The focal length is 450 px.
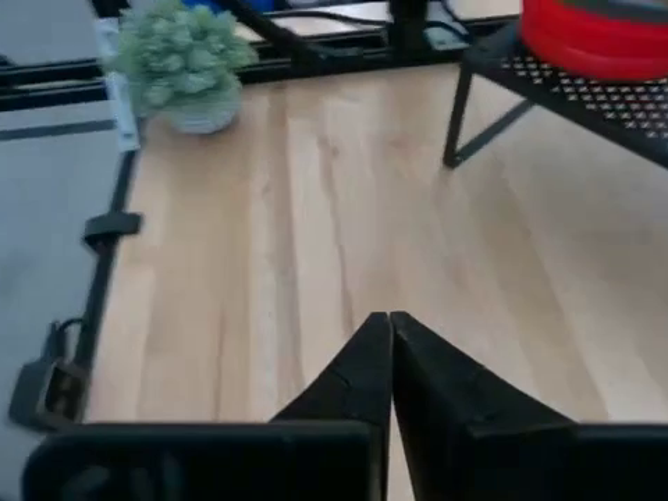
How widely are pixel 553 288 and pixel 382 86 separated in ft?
1.14

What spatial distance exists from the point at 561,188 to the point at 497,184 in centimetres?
6.8

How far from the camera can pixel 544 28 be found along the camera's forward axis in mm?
345

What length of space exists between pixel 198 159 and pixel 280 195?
122 millimetres

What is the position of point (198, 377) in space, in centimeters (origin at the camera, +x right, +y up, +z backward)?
(-11.6, -10.9, -38.4)

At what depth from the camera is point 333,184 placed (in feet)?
1.66

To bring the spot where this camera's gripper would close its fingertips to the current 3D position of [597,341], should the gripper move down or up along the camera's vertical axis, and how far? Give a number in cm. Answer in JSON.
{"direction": "down", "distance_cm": 5.9}

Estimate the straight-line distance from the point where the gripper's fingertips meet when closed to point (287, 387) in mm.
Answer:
287

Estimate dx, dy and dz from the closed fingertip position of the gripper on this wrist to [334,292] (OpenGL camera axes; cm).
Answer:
(-1.2, -2.0, -31.5)

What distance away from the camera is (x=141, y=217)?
0.49 m

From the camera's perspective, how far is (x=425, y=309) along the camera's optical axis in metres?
0.41

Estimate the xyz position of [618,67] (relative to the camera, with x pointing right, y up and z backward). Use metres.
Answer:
(0.217, 0.139, -0.336)

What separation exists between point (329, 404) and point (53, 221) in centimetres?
186.1

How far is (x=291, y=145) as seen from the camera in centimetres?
54.7

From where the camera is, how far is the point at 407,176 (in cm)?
50.4

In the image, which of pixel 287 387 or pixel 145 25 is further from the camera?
pixel 145 25

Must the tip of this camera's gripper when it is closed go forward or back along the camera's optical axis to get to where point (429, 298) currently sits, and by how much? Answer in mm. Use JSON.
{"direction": "forward", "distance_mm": 305}

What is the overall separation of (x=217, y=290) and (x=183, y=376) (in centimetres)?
8.7

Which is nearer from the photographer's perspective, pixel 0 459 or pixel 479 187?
pixel 479 187

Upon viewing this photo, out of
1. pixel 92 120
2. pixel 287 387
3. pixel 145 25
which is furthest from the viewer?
pixel 92 120

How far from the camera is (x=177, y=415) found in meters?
0.37

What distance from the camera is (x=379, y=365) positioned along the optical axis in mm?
75

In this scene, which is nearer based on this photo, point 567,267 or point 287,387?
point 287,387

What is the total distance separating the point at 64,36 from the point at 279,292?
103.18 inches

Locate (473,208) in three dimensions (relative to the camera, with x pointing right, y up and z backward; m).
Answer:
(0.147, 0.045, -0.471)

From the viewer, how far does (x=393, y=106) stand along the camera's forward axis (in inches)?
22.73

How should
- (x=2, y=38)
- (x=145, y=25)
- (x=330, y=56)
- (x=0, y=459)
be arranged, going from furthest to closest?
(x=2, y=38) → (x=0, y=459) → (x=330, y=56) → (x=145, y=25)
